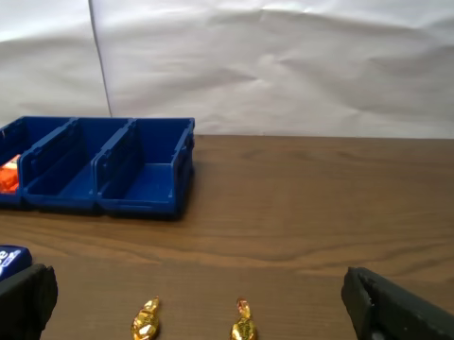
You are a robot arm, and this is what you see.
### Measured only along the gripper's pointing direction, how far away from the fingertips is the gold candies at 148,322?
Approx. 9.8cm.

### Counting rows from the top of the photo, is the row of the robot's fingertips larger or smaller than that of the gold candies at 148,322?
The row number is smaller for the robot's fingertips.

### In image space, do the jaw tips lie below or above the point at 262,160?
In the camera image, the jaw tips are below the point at 262,160.

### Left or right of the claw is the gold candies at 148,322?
Should be left.

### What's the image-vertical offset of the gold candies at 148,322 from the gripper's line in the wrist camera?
Just 16.4cm down.

